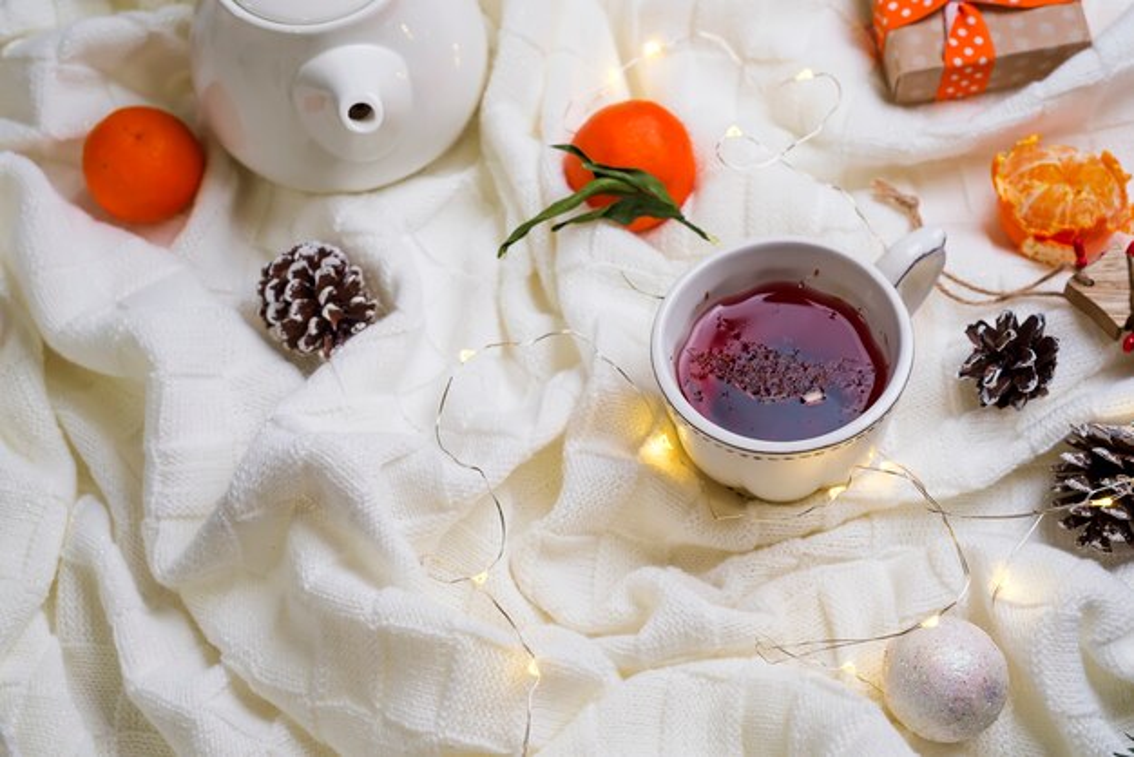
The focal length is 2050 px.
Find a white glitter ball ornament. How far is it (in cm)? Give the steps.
Pixel: (946, 681)
Opposite edges: (883, 672), (1006, 689)
Span in pixels = √((1006 − 883)² + (689 − 672)²) = 124 px
Physical span ≈ 4.4 cm
Distance = focal length × physical span / span in pixels = 2050 × 4.4 / 124 = 72.7 cm
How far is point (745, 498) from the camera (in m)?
0.789
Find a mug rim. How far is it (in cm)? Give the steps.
Pixel: (761, 444)
Opposite edges: (651, 350), (912, 363)
Span in pixels = √((912 − 651)² + (363 − 350)²) = 261 px
Physical span ≈ 9.3 cm
Distance = focal length × physical span / span in pixels = 2050 × 9.3 / 261 = 73.0 cm
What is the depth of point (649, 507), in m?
0.786
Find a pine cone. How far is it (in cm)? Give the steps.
Pixel: (314, 299)
Opposite edges: (263, 270), (365, 326)
Span in pixels = √((365 − 263)² + (326 − 270)²) = 116 px
Physical span ≈ 4.6 cm
Distance = focal length × physical span / span in pixels = 2050 × 4.6 / 116 = 81.3 cm
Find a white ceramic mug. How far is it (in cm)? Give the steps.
Pixel: (836, 279)
Opposite edges: (694, 460), (922, 229)
Span in pixels = √((922 − 694)² + (460 − 229)²) = 325 px
Physical span ≈ 12.0 cm
Distance = focal length × physical span / span in pixels = 2050 × 12.0 / 325 = 75.7 cm
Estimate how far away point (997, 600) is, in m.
0.759
